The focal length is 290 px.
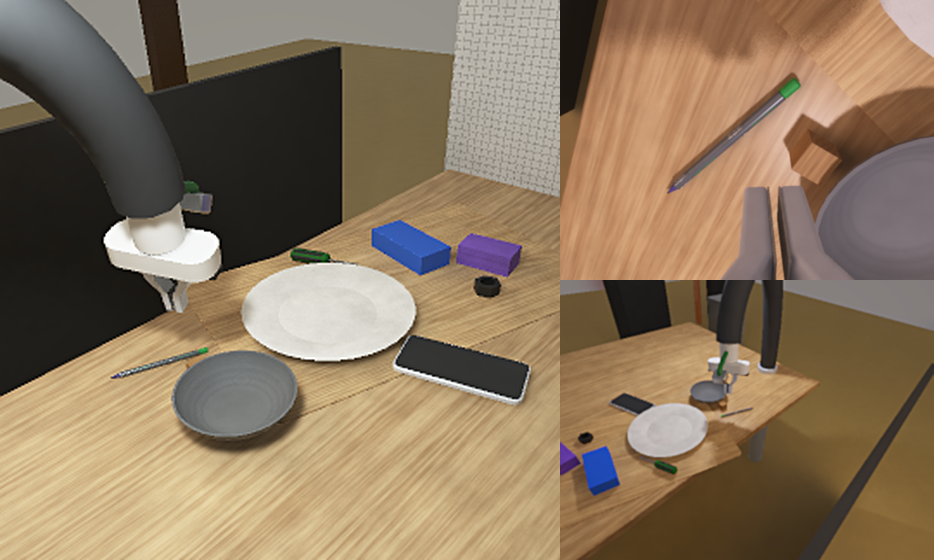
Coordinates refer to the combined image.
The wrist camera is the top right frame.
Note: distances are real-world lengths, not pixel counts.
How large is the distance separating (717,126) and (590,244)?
166 mm

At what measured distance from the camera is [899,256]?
223mm

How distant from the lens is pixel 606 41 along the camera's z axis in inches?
6.98

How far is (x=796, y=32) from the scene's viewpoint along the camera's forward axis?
0.545ft

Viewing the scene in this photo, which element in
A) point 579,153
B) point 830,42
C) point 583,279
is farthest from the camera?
point 583,279

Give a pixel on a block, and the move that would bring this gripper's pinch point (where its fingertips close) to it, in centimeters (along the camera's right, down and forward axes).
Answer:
[814, 157], offset (3.1, -1.4, 6.5)

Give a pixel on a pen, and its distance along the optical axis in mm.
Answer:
(736,134), 190 mm

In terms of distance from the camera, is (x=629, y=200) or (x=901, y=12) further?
(x=629, y=200)

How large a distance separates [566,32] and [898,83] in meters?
0.773

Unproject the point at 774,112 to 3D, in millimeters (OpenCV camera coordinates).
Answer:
(18, -19, 189)

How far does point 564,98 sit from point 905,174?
2.936 feet

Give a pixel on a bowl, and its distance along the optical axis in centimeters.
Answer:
[883,215], 21.1 centimeters

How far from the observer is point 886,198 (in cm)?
20.5

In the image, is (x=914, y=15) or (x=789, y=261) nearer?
(x=789, y=261)

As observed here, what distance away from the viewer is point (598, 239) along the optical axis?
250 millimetres

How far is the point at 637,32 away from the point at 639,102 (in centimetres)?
4.4

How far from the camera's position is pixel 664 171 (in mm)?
215

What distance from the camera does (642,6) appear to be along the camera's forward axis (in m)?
0.167

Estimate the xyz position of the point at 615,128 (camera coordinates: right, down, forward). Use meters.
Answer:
(-0.093, -0.009, 0.202)

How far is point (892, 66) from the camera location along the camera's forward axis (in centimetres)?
17.0
